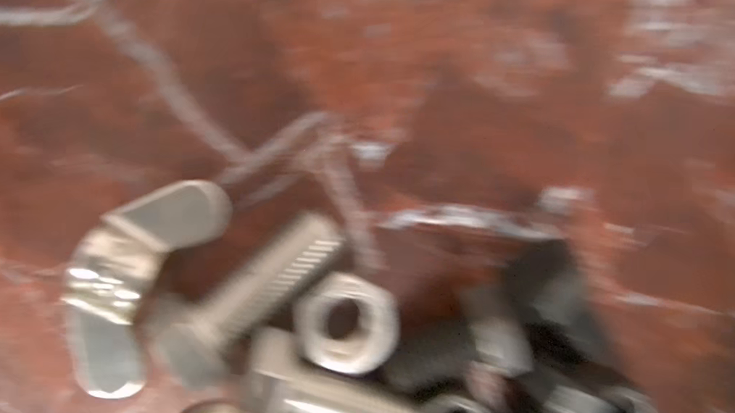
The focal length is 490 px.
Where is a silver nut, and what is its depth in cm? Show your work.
Position in the image: (352, 353)
Edges: (298, 300), (394, 348)
Size in the image = √((394 - 298)² + (348 - 300)²) = 107 px
Actual size ≈ 2.8 cm
Distance from the camera = focal length · actual size / size in the image = 490 · 2.8 / 107 = 12.8 cm
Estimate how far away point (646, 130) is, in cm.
14.0
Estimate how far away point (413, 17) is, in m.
0.129
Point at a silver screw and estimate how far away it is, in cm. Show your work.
Position in the image: (202, 329)
Edges: (171, 370), (325, 216)
Size in the image = √((325 - 171)² + (370 - 216)²) = 218 px
Actual size ≈ 5.1 cm
Distance from the camera = focal length · actual size / size in the image = 490 · 5.1 / 218 = 11.5 cm
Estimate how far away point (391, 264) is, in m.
0.138
